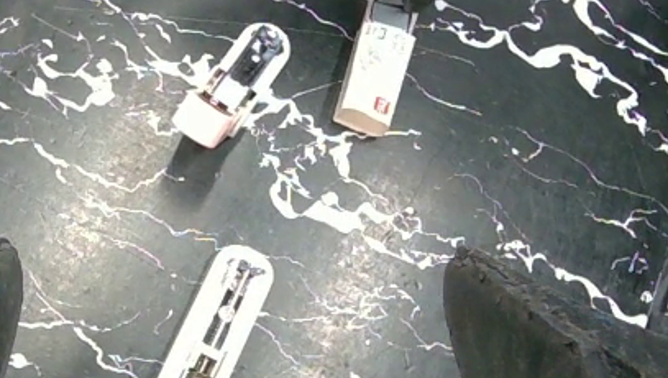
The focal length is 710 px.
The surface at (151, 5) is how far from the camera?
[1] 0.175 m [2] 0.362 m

[2]

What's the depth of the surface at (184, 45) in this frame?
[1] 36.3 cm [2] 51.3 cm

[1]

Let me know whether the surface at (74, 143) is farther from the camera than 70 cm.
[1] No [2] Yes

[1]

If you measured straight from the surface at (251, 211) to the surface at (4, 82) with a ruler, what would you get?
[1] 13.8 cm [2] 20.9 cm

[1]

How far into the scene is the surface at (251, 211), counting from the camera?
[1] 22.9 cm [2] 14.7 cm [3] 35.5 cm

[3]

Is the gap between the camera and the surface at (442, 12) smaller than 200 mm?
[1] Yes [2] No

[2]

